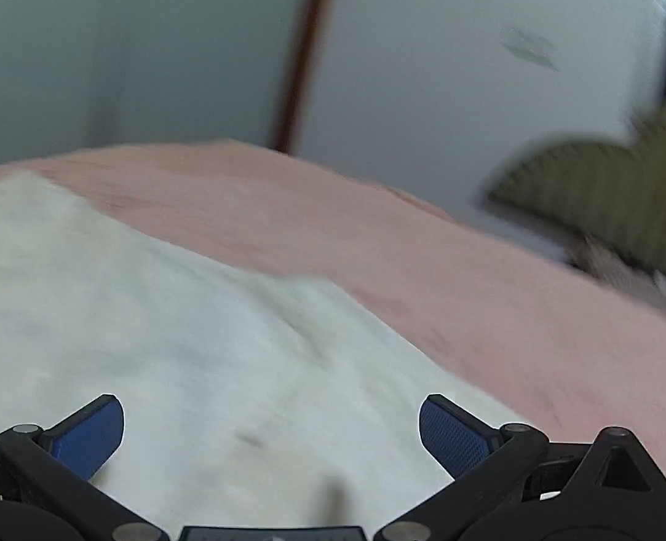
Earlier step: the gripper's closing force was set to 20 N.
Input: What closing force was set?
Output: The closing force was set to 20 N.
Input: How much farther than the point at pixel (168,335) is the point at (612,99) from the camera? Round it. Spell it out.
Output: Ninety-seven centimetres
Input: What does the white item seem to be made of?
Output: It seems to be made of soft fabric.
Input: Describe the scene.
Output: A rumpled white cloth lies on a larger pink surface that looks like a bedspread, with a dark greenish striped item at the right. Behind them are pale walls or panels and a narrow brown vertical strip. Two gripper fingers with blue pads reach in from the bottom, and the picture is rather blurry.
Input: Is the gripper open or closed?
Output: Open
